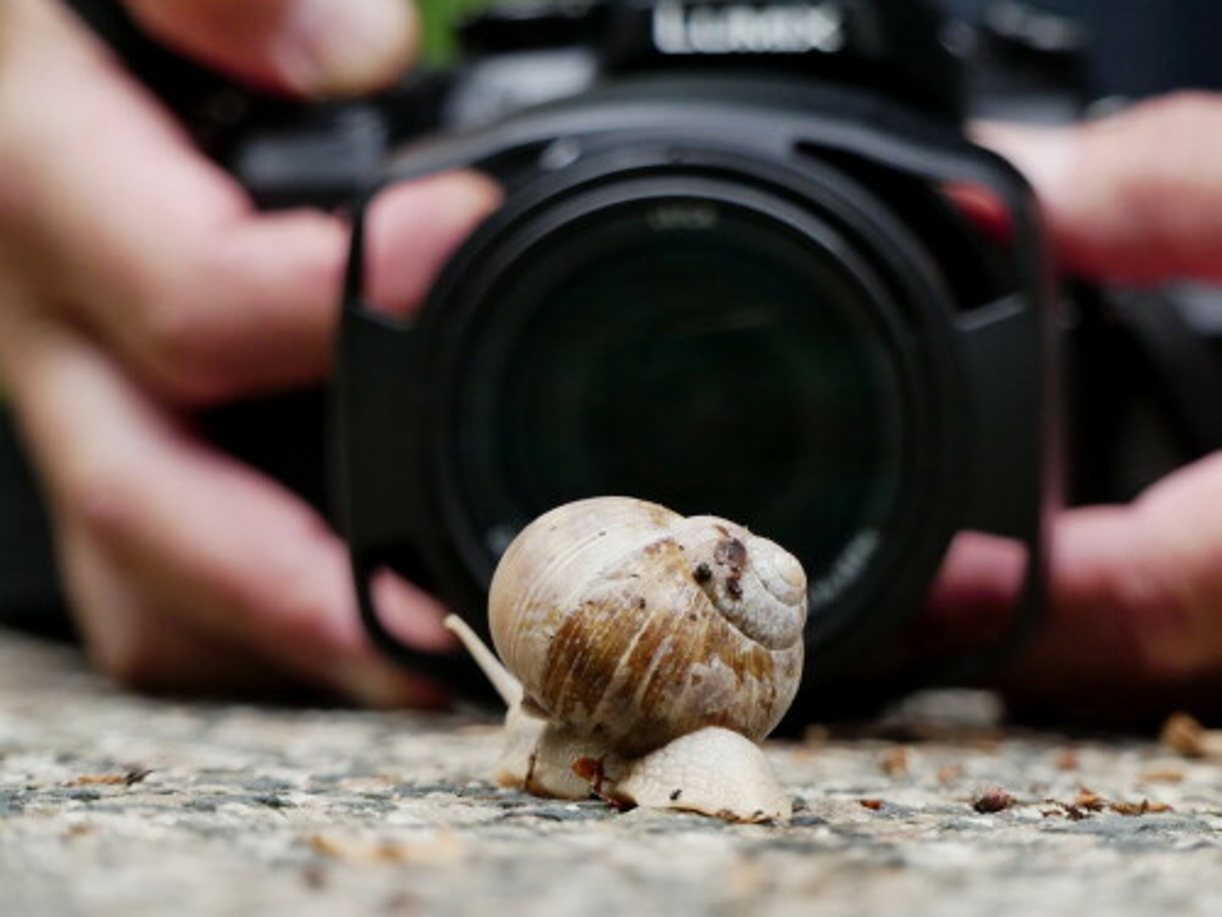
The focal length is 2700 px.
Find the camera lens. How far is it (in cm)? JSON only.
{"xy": [687, 380], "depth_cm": 37.5}
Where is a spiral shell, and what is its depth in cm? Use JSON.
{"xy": [648, 622], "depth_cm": 29.0}
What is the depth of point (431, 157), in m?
0.375
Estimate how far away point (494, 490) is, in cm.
37.2
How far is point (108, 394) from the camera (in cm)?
43.9
